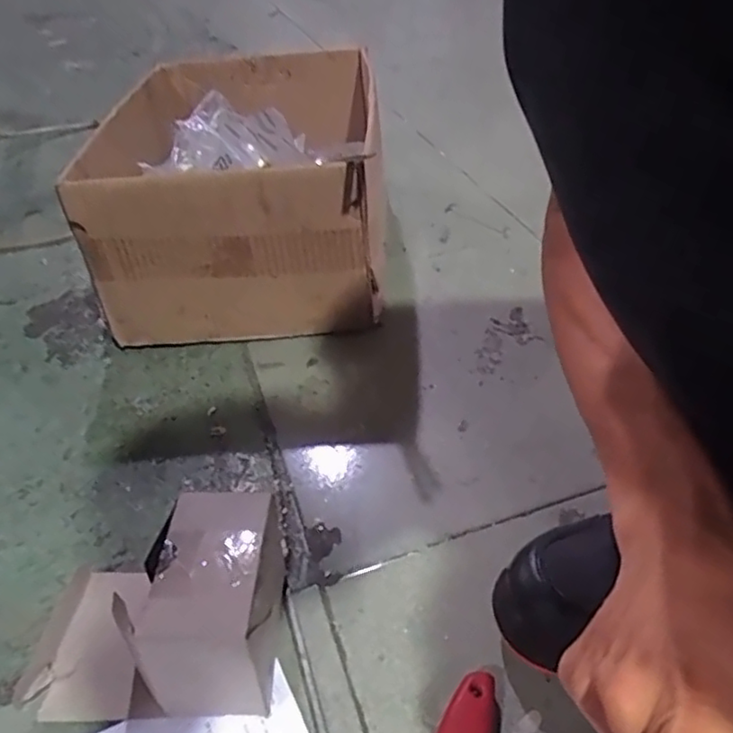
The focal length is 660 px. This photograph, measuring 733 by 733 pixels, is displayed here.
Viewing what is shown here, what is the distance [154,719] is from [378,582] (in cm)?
17.4

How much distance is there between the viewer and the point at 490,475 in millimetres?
557

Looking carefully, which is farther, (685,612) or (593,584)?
(593,584)

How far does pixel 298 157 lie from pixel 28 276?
0.398 meters

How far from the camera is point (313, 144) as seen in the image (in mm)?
871

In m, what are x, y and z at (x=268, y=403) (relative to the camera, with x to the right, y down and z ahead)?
(-0.096, 0.037, 0.643)

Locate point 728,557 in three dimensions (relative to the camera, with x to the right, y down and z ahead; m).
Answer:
(0.136, 0.072, 0.247)

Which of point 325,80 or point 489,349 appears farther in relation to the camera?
point 325,80

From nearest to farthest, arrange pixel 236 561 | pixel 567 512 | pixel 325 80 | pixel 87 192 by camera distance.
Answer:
pixel 236 561 < pixel 567 512 < pixel 87 192 < pixel 325 80

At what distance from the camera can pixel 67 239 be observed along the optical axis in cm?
90.0

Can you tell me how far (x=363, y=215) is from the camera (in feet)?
2.102

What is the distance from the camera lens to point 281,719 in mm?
412

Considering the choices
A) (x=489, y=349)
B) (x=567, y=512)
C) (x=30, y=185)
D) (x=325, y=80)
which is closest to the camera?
(x=567, y=512)

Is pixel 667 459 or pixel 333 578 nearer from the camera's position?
pixel 667 459

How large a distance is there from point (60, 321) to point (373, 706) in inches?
22.51

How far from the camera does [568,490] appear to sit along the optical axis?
0.539 m

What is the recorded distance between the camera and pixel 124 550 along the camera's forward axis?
521 mm

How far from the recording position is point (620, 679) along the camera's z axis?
223mm

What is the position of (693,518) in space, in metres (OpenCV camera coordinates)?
(0.130, 0.060, 0.261)

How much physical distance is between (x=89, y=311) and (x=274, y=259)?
0.268 m

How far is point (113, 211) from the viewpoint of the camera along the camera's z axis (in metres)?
0.607

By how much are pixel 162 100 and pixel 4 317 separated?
355 millimetres

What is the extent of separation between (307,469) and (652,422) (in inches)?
13.48
